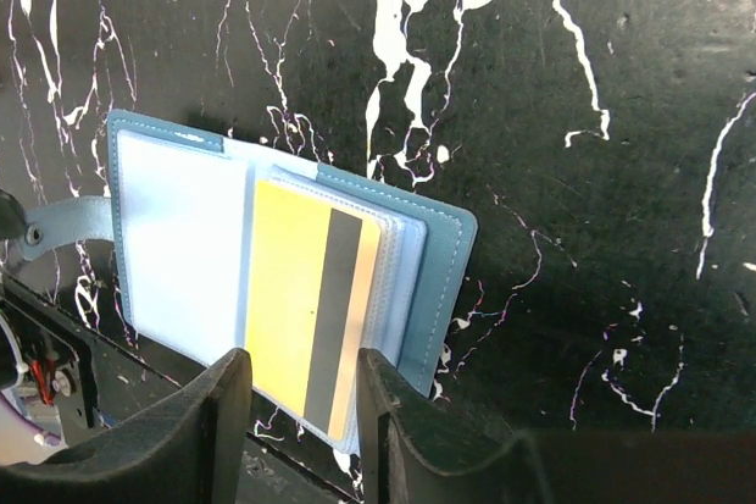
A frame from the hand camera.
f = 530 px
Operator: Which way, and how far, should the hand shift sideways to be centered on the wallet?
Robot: 0.2 inches to the left
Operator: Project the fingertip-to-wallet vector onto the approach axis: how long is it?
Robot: About 1.9 inches
